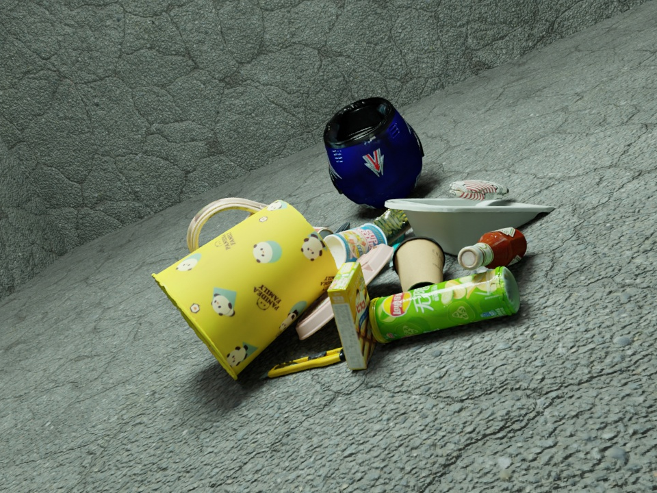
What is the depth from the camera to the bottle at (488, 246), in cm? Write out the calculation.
Edges: (457, 259), (526, 242)
Actual span across the view ≈ 10.9 cm
Apparent span = √((526 − 457)² + (259 − 242)²) = 71 px
Focal length ≈ 630 px
Distance from the camera = focal length × actual span / apparent span = 630 × 10.9 / 71 = 96.7 cm
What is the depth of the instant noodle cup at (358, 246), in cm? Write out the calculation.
Edges: (331, 254), (381, 228)
Actual span across the view ≈ 11.0 cm
Apparent span = √((381 − 331)² + (254 − 228)²) = 56 px
Distance from the camera = focal length × actual span / apparent span = 630 × 11.0 / 56 = 123.8 cm
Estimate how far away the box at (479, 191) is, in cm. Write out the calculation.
Edges: (449, 188), (508, 192)
Actual span across the view ≈ 11.7 cm
Apparent span = √((508 − 449)² + (192 − 188)²) = 59 px
Distance from the camera = focal length × actual span / apparent span = 630 × 11.7 / 59 = 124.9 cm
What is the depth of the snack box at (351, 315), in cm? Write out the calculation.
Edges: (341, 266), (367, 367)
Actual span across the view ≈ 15.7 cm
Apparent span = √((367 − 341)² + (367 − 266)²) = 104 px
Distance from the camera = focal length × actual span / apparent span = 630 × 15.7 / 104 = 95.1 cm
